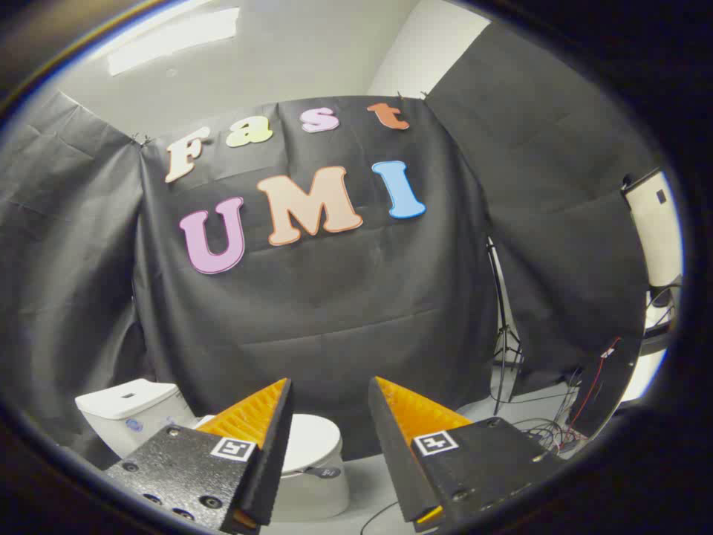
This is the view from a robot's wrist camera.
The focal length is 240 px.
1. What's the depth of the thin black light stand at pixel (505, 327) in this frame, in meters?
Roughly 0.981 meters from the viewpoint.
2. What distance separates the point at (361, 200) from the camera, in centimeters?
Around 93.1 centimeters.
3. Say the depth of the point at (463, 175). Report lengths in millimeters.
Somewhere near 1043 millimeters.
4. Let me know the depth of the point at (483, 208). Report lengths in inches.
The depth is 39.9 inches.
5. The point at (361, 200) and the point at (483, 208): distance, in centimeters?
I'd say 60.5 centimeters.
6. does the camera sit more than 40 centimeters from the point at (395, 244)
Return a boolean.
True
